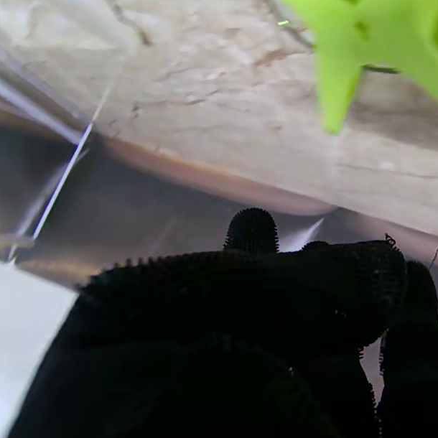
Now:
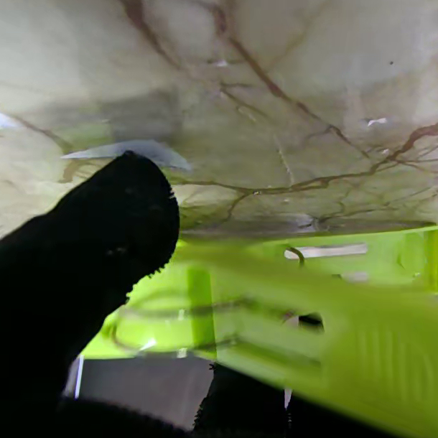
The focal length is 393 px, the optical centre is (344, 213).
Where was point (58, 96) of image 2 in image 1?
out of view
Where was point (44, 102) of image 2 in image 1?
out of view
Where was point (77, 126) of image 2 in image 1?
out of view
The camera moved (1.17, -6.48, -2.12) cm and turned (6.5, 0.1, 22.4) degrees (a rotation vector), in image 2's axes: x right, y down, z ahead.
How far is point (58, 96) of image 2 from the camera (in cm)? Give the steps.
Same point in image 1: out of view, so can't triangulate
Depth by eye ≈ 6.8 cm
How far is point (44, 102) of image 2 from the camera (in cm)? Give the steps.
Same point in image 1: out of view, so can't triangulate
Depth by eye ≈ 7.0 cm
